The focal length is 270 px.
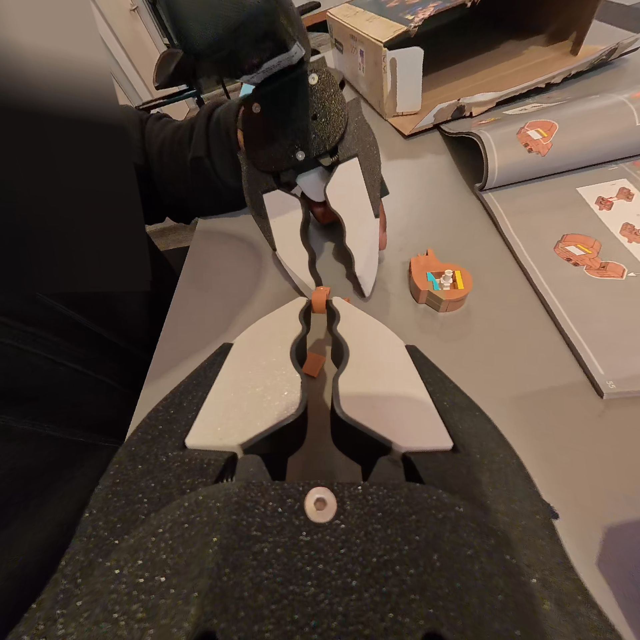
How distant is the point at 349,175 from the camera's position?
0.18 meters

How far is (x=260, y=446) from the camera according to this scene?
0.07m

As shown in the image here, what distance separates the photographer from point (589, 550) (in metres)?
0.12

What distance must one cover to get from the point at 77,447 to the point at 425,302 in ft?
0.83

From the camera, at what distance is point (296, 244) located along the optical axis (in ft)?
0.65

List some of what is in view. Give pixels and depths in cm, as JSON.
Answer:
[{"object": "torn cardboard box", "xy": [381, 62], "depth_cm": 31.9}, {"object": "open instruction booklet", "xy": [554, 242], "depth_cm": 19.7}]

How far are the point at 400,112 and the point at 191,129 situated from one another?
10.16 inches

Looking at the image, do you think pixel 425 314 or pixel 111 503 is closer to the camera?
pixel 111 503

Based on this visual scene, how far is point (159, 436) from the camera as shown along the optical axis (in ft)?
0.21

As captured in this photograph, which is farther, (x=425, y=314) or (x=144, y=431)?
(x=425, y=314)

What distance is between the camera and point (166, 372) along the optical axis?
8.69 inches

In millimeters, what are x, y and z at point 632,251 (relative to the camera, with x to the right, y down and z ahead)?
(209, -46, 180)

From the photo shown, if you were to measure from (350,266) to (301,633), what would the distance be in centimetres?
22.0

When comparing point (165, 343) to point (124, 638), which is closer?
point (124, 638)

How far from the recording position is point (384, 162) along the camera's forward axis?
1.014 feet

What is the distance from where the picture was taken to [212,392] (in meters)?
0.08

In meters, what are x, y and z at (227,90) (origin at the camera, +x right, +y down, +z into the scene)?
(-0.261, -0.645, 0.754)

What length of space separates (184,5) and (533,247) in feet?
0.78
